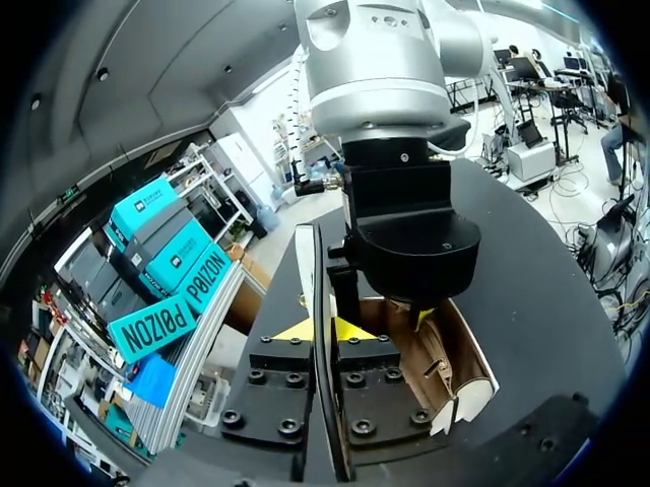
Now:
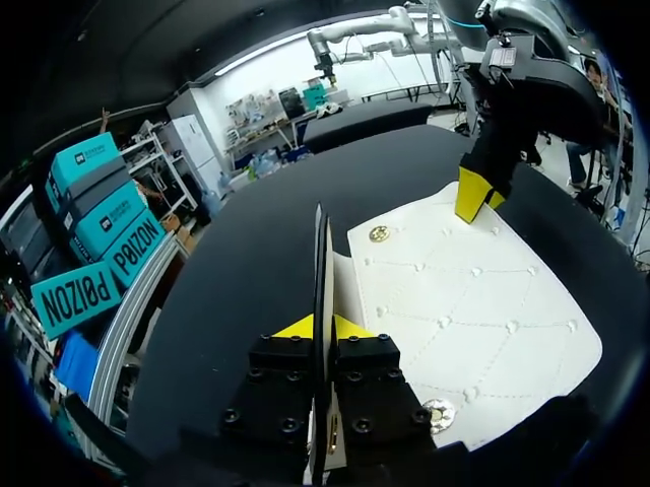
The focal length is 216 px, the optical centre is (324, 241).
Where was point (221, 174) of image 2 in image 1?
[273, 187]
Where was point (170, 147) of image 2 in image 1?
[219, 166]
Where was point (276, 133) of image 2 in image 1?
[323, 144]
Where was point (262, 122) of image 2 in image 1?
[307, 133]
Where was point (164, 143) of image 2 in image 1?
[212, 163]
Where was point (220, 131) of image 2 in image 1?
[267, 145]
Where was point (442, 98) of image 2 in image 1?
[481, 92]
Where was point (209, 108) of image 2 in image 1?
[252, 124]
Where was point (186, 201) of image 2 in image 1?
[241, 216]
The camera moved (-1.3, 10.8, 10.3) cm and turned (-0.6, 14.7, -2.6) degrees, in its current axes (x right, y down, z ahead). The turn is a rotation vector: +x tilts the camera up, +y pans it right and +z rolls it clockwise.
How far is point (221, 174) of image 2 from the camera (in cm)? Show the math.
In image 1: (273, 187)
Lens distortion: too large to triangulate
Estimated depth ≈ 409.5 cm
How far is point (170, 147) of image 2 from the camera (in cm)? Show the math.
In image 1: (219, 166)
Lens distortion: too large to triangulate
Estimated depth ≈ 296.1 cm
